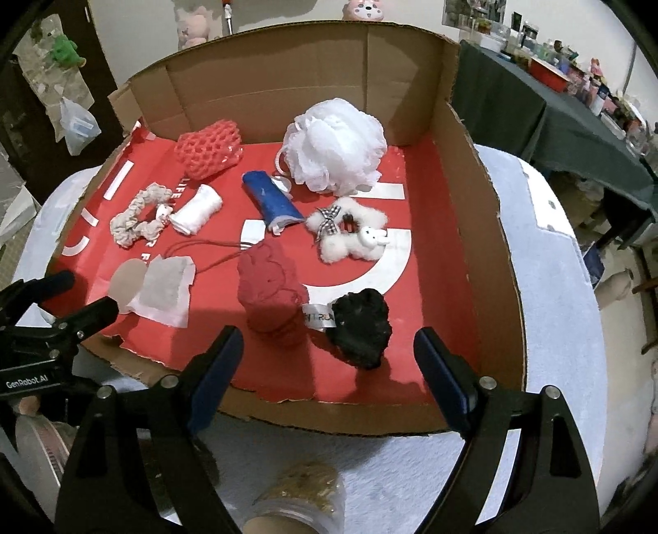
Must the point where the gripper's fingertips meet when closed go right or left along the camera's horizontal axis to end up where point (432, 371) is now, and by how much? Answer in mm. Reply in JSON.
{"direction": "right", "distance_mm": 40}

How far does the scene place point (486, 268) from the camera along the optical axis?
122 millimetres

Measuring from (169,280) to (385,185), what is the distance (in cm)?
20.5

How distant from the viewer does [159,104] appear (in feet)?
0.70

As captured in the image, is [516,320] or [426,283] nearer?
[516,320]

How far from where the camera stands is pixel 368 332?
0.431 feet

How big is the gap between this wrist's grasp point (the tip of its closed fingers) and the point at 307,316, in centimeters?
1.4

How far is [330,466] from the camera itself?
0.12 m

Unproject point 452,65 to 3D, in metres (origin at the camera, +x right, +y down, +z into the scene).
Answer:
(0.105, -0.165, 0.144)

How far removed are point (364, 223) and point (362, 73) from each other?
0.15m

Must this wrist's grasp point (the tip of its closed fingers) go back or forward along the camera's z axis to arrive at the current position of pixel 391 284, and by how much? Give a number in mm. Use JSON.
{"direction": "forward", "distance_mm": 47}

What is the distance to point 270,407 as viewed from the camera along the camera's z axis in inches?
4.57

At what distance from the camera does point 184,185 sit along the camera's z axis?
0.25 m

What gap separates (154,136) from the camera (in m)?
0.25

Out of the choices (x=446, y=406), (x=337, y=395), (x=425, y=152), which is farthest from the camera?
(x=425, y=152)

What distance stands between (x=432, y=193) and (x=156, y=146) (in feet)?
1.08

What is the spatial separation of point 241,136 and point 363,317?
9.95 inches

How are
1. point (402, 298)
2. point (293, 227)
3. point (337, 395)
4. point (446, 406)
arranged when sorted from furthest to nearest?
point (293, 227) > point (402, 298) > point (337, 395) > point (446, 406)

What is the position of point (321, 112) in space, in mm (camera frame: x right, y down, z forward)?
(-4, -121, 181)

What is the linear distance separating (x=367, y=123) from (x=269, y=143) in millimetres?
134

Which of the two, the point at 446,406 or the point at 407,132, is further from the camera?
the point at 407,132

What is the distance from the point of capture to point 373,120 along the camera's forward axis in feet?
0.63

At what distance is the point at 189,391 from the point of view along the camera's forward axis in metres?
0.06

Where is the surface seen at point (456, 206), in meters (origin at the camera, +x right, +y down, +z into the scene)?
(0.097, -0.042, 0.170)

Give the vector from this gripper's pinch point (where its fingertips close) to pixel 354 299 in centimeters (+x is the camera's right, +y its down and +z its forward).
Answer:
(1.4, -1.5, 1.3)

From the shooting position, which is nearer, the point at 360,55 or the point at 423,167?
the point at 360,55

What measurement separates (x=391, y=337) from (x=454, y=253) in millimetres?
73
